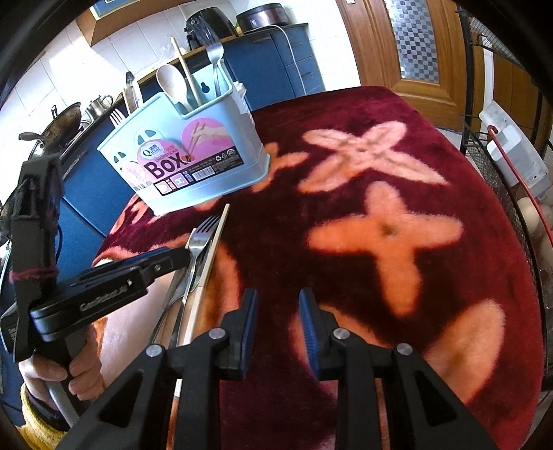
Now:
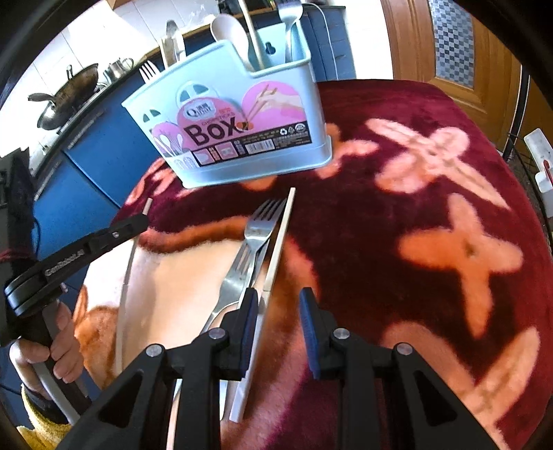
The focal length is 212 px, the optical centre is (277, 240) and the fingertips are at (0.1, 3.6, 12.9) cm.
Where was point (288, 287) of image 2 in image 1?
[216, 283]
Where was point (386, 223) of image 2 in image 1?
[300, 221]
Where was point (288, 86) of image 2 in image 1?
[213, 120]
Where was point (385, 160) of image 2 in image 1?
[313, 166]
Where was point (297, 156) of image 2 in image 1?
[234, 177]
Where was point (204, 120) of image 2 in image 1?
[157, 158]
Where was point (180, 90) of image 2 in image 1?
[136, 135]
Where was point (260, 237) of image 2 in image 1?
[199, 247]
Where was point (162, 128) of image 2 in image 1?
[129, 167]
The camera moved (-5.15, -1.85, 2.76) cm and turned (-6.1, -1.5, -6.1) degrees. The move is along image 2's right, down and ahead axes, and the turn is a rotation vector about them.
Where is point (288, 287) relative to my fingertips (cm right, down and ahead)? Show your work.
Same point in image 1: (216, 283)
Lens distortion: small
With the camera's turn undone = (216, 283) rotated by (6.1, 1.5, 6.1) degrees = (220, 253)
Shift in x = 220 - 288 = -68 px
Pixels from centre = 220 - 277 = -57 px
Depth = (focal length × move right - pixels from centre × move ahead) / shift = (212 × (-5.15) - (-57) × 2.76) / (-68) = (-1091.8 - (-157.32)) / (-68) = -934.48 / (-68) = 13.7 cm
Right of the camera = (x - centre x) × depth / focal length = (288 - 277) × 13.7 / 212 = 0.7 cm
Down from the camera = (y - centre y) × depth / focal length = (287 - 240) × 13.7 / 212 = 3.0 cm
Offset = (right, down, depth) - fingertips = (0.7, 3.0, 13.7) - (0.1, 3.6, 12.9) = (0.6, -0.6, 0.8) cm
Is that point where the fingertips would close? maybe
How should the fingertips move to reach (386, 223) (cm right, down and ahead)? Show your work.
Same point in image 1: (300, 221)
Lens distortion: too large to triangulate
Estimated depth ≈ 13.4 cm
Right of the camera ≈ 7.7 cm
Down from the camera ≈ -1.2 cm
Offset = (right, down, depth) - fingertips = (7.7, -1.2, 13.4) - (0.1, 3.6, 12.9) = (7.6, -4.8, 0.5) cm
Is that point where the fingertips would close? no
